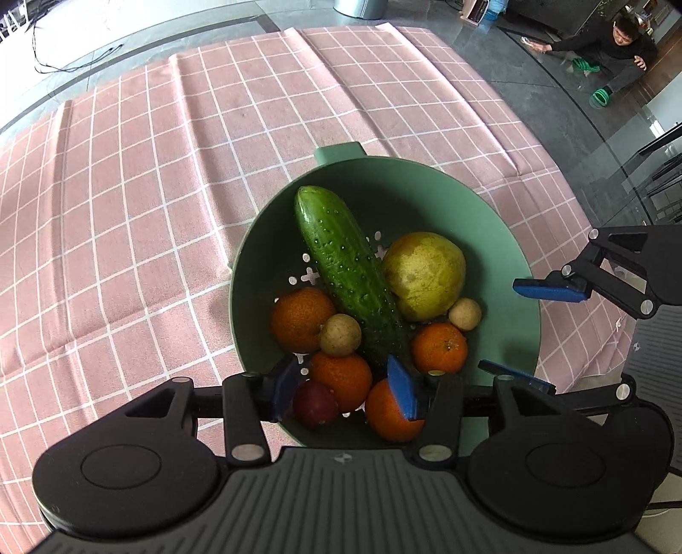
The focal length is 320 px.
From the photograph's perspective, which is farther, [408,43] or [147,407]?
[408,43]

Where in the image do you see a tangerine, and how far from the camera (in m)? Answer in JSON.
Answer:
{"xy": [341, 379], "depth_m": 0.188}

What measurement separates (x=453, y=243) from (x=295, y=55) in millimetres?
321

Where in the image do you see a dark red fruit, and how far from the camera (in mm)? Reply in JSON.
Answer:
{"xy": [314, 404], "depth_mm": 163}

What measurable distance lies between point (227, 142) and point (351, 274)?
19.7 centimetres

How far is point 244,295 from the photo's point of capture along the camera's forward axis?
0.17 meters

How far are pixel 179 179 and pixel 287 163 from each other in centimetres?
10.3

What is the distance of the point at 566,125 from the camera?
46.90 inches

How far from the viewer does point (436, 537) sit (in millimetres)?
37

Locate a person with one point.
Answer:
(614, 47)

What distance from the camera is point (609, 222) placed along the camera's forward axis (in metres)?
1.10

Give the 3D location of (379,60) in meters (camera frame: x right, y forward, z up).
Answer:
(0.051, 0.361, 0.313)

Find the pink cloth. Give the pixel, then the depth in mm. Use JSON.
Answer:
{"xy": [171, 192], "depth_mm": 249}

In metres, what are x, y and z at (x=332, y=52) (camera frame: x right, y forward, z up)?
(-0.014, 0.349, 0.316)

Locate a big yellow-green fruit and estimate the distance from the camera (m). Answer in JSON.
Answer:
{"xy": [424, 275], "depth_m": 0.206}

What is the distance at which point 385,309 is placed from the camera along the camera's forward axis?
0.20 meters

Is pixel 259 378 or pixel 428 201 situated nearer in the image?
pixel 259 378

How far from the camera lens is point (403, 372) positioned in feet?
0.39

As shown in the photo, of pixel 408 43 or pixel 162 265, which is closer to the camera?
pixel 162 265

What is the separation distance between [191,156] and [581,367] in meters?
0.47

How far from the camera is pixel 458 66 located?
0.40 m

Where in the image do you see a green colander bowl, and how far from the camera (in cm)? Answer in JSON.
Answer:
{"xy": [490, 213], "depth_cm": 20.8}

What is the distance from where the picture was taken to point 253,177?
0.27m
